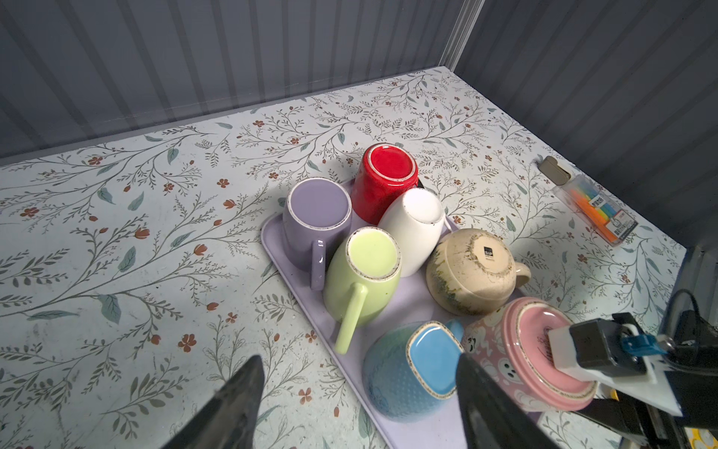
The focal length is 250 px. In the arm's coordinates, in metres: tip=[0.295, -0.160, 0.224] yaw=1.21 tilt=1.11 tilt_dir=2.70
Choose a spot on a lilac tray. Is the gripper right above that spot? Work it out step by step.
Lilac tray: pixel (420, 307)
Going straight down, the gripper lands at: (325, 406)
Error right in the picture ≈ 0.119 m
Error up in the picture ≈ 0.103 m
Picture right, in the arm's axes = (cos(yaw), sin(yaw)) = (cos(1.21), sin(1.21)) = (0.353, 0.936)
Picture up, in the arm's axes = (-sin(yaw), cos(yaw)) = (-0.936, 0.353)
Move = error right · picture right + error up · picture up = 0.119 · (0.353, 0.936) + 0.103 · (-0.936, 0.353) = (-0.054, 0.148) m
New position = tip + move = (0.295, -0.160) + (-0.054, 0.148) = (0.241, -0.012) m
Distance to move = √((-0.054)² + 0.148²) = 0.158 m
Lined up (within 0.02 m)? 0.158 ≥ 0.02, so no
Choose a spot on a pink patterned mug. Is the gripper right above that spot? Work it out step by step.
Pink patterned mug: pixel (512, 350)
Going straight down, the gripper lands at: (325, 406)
Error right in the picture ≈ 0.141 m
Error up in the picture ≈ 0.029 m
Picture right, in the arm's axes = (cos(yaw), sin(yaw)) = (cos(1.21), sin(1.21)) = (0.353, 0.936)
Picture up, in the arm's axes = (-sin(yaw), cos(yaw)) = (-0.936, 0.353)
Move = error right · picture right + error up · picture up = 0.141 · (0.353, 0.936) + 0.029 · (-0.936, 0.353) = (0.023, 0.142) m
New position = tip + move = (0.295, -0.160) + (0.023, 0.142) = (0.318, -0.018) m
Distance to move = √(0.023² + 0.142²) = 0.144 m
Lined up (within 0.02 m)? 0.144 ≥ 0.02, so no
